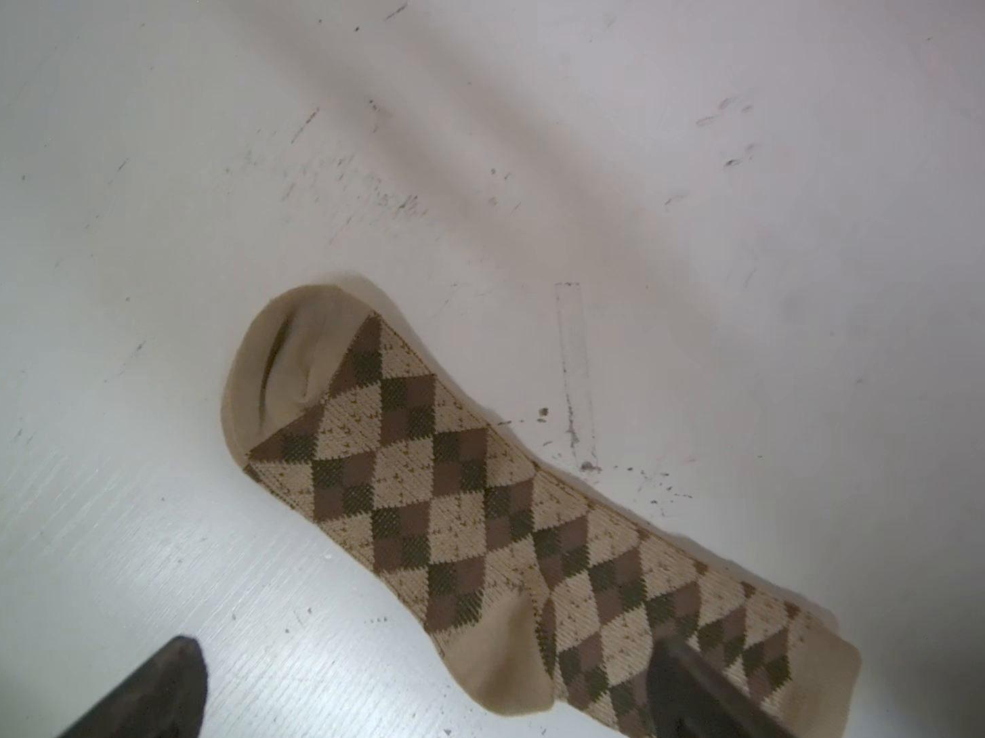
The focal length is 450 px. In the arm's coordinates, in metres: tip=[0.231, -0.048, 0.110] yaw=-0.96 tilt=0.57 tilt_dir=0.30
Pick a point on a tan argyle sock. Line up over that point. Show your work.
Tan argyle sock: at (544, 590)
Going straight down, the gripper lands at: (378, 556)
Error right in the picture ≈ 0.071 m
Error up in the picture ≈ -0.015 m
Picture right, in the arm's axes = (cos(yaw), sin(yaw)) = (cos(-0.96), sin(-0.96)) = (0.574, -0.819)
Picture up, in the arm's axes = (-sin(yaw), cos(yaw)) = (0.819, 0.574)
Move = error right × picture right + error up × picture up = 0.071 × (0.574, -0.819) + (-0.015) × (0.819, 0.574) = (0.028, -0.067) m
Goal = tip + move = (0.231, -0.048) + (0.028, -0.067) = (0.259, -0.115) m
Distance to move = √(0.028² + (-0.067)²) = 0.073 m
Lined up already (within 0.02 m)? 0.073 ≥ 0.02, so no
